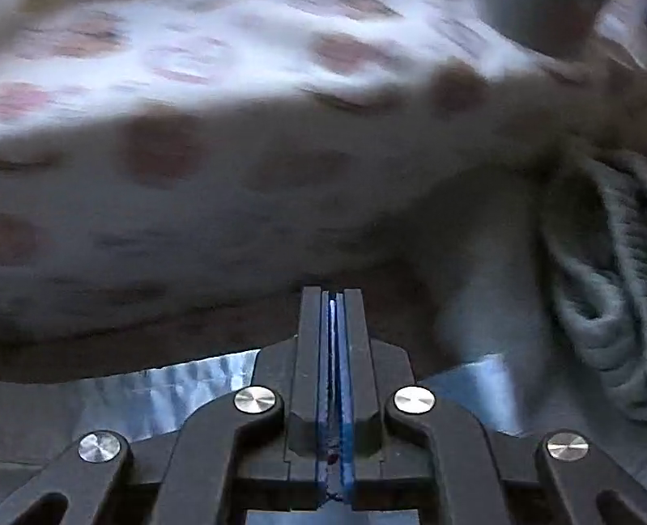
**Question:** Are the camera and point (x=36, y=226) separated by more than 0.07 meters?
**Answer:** Yes.

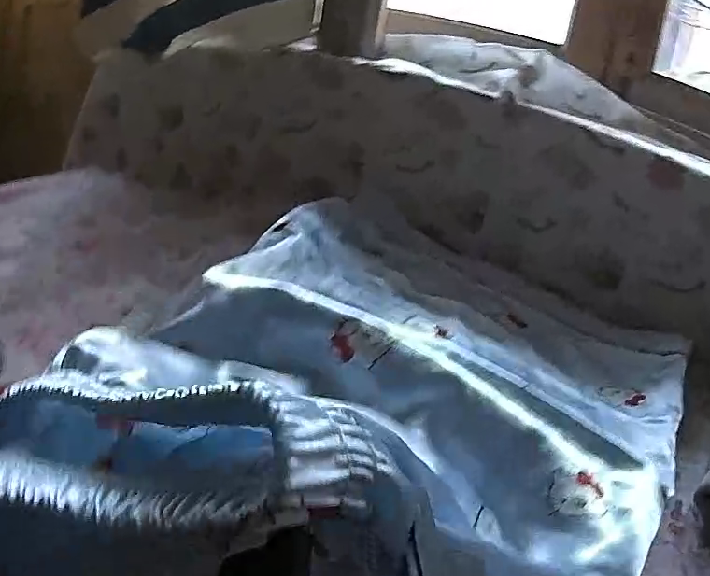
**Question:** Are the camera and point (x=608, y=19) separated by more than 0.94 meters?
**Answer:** No.

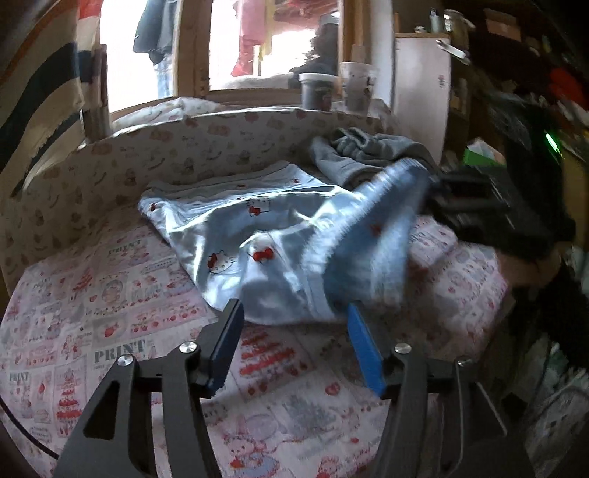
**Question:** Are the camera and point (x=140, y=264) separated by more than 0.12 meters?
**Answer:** Yes.

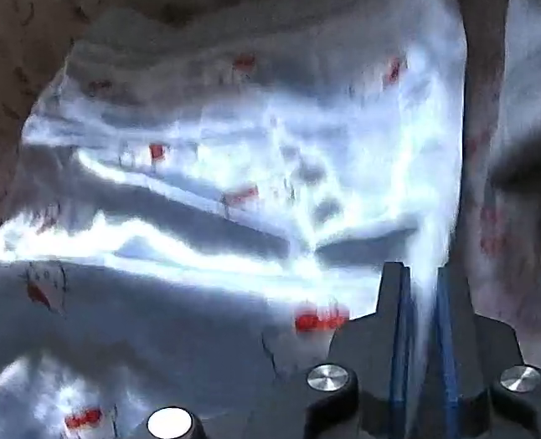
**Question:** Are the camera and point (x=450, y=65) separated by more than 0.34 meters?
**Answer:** No.

